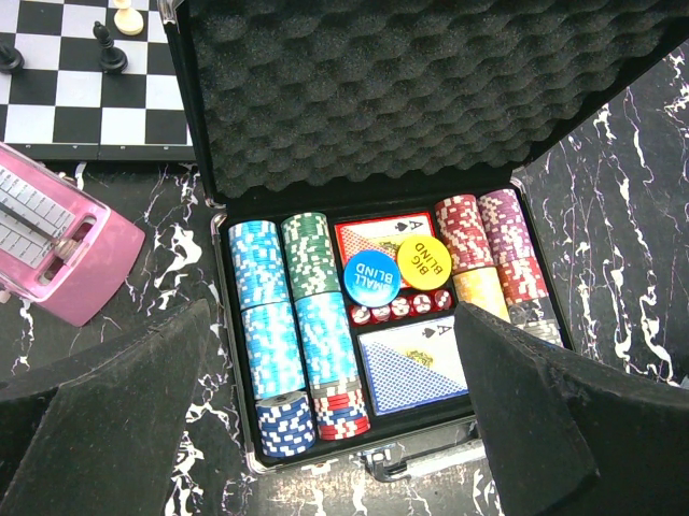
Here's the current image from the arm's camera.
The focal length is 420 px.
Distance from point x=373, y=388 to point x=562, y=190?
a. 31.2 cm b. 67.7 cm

a.

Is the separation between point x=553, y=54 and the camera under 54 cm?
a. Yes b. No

a.

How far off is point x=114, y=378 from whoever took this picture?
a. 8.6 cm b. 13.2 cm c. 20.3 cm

a.

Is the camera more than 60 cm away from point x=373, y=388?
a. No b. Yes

a.

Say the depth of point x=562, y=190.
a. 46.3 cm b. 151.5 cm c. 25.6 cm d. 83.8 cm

a.

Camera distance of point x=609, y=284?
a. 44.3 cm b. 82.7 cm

a.

